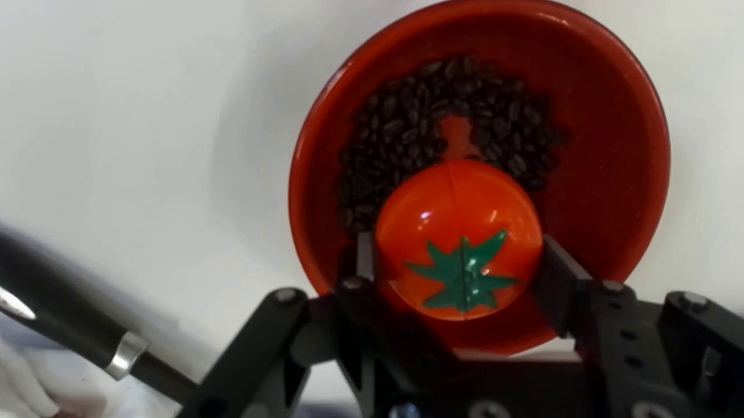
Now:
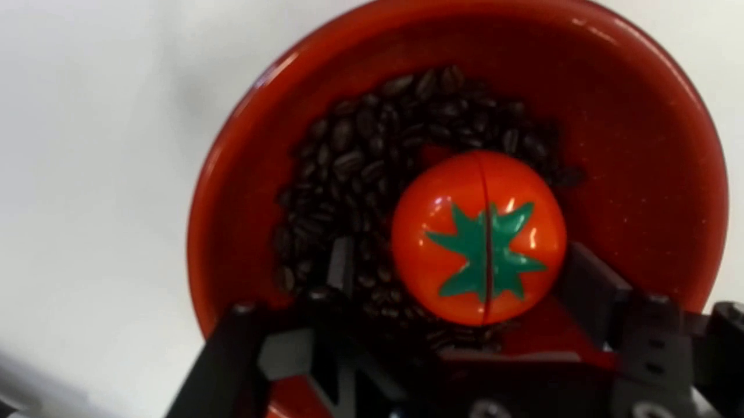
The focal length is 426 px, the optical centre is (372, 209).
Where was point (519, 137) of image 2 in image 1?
[521, 107]
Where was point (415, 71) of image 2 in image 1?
[444, 58]
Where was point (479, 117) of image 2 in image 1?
[490, 93]
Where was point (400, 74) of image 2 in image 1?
[433, 59]
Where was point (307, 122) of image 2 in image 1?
[365, 96]
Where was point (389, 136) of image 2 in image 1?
[422, 109]
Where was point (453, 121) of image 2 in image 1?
[471, 96]
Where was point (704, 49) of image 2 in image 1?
[663, 39]
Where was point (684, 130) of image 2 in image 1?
[635, 95]
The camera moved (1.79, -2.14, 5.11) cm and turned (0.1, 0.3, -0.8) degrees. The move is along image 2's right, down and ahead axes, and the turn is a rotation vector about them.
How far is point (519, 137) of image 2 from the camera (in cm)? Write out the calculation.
In image 1: (521, 107)
Lens distortion: small
Corrected for the turn = (521, 107) rotated by (-0.1, -0.3, 0.8) degrees = (520, 110)
Shift in y = 110 - 137 = -27 px
Pixels from centre = 110 - 209 = -99 px
Depth = (focal length * move down - pixels from centre * move ahead) / shift = (426 * (-2.14) - (-99) * 5.11) / (-27) = (-911.64 - (-505.89)) / (-27) = -405.75 / (-27) = 15.0 cm
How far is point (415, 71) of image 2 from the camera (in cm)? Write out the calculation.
In image 1: (444, 58)
Lens distortion: small
Corrected for the turn = (444, 58) rotated by (-0.1, -0.3, 0.8) degrees = (444, 60)
Shift in x = 444 - 415 = 29 px
Pixels from centre = 444 - 372 = 72 px
Depth = (focal length * move right - pixels from centre * move ahead) / shift = (426 * 1.79 - 72 * 5.11) / 29 = (762.54 - 367.92) / 29 = 394.62 / 29 = 13.6 cm
